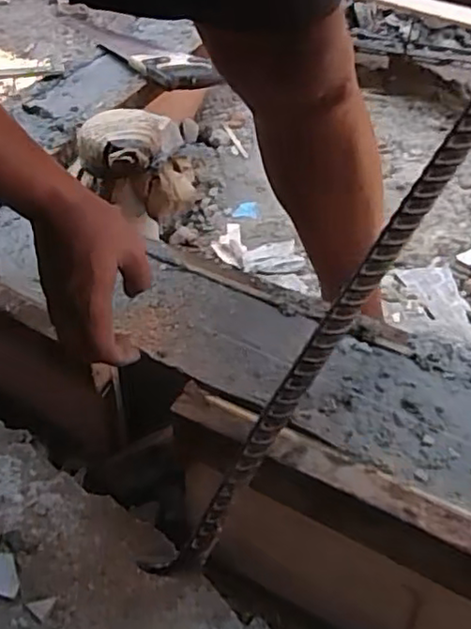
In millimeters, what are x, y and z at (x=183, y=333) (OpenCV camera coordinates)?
(-59, 16, 661)

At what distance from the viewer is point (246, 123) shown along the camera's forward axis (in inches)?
49.79

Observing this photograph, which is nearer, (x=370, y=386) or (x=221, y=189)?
(x=370, y=386)

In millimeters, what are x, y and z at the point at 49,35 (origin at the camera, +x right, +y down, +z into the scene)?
(-497, -750, 1534)

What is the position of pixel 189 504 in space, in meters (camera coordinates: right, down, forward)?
(-0.055, 0.187, 0.676)

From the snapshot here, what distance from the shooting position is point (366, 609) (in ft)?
2.153

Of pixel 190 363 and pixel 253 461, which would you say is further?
pixel 190 363

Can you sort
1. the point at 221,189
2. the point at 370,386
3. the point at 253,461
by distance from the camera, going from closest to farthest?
the point at 253,461 < the point at 370,386 < the point at 221,189

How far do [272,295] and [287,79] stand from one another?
0.243 m

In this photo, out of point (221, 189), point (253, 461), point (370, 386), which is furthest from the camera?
point (221, 189)

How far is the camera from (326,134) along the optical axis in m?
0.600

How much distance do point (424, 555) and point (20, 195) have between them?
385 mm

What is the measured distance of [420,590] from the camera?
23.35 inches

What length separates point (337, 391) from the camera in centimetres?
61.7

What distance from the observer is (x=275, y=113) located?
1.934 ft

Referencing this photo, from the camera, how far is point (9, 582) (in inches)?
25.83

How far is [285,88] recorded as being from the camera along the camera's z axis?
55.3 centimetres

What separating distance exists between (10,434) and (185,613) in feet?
0.955

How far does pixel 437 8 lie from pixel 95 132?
80.4 cm

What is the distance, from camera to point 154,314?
67.4 cm

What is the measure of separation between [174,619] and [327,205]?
17.03 inches

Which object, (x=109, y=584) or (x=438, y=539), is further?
(x=109, y=584)

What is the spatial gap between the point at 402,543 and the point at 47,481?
1.338 feet
